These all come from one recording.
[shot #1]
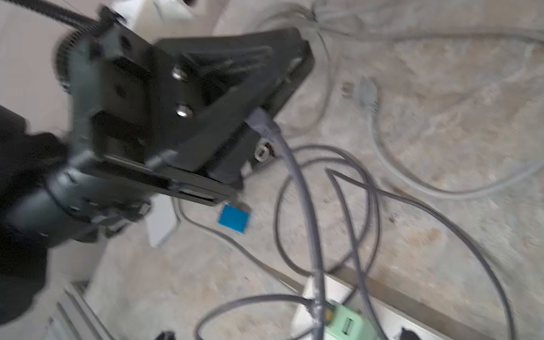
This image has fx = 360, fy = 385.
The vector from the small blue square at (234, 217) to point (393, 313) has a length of 28 cm.
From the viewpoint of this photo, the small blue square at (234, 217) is 57 cm away.
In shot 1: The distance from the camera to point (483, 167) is 37 cm.
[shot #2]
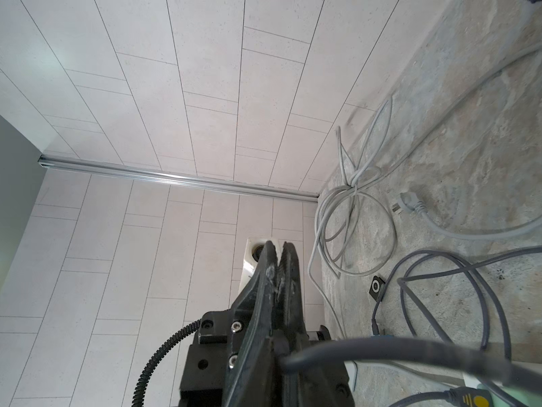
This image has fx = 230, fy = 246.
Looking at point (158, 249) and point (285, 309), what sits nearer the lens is point (285, 309).
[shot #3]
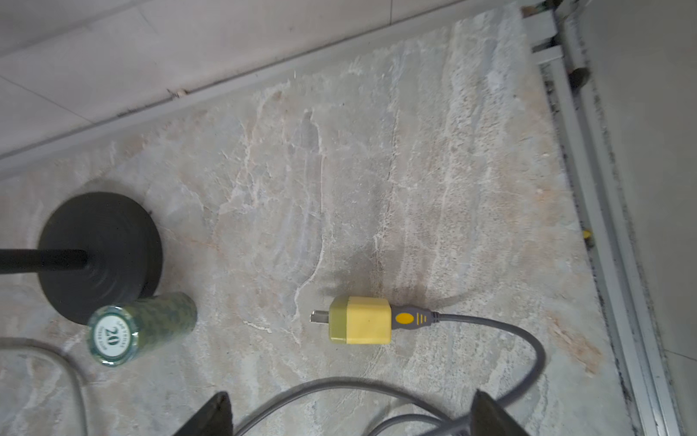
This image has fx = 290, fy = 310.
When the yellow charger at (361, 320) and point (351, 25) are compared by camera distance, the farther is point (351, 25).
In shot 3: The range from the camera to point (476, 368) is 23 cm.
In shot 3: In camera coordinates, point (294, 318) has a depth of 25 cm.
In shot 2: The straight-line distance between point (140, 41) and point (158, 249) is 54 cm.
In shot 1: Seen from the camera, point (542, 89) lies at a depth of 35 cm.
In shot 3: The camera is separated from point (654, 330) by 25 cm.
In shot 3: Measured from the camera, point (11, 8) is 18 cm away.
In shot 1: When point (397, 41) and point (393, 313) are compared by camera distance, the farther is point (397, 41).
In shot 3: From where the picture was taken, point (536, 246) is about 24 cm away.
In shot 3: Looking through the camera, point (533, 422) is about 23 cm away.
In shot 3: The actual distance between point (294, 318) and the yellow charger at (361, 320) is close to 8 cm.
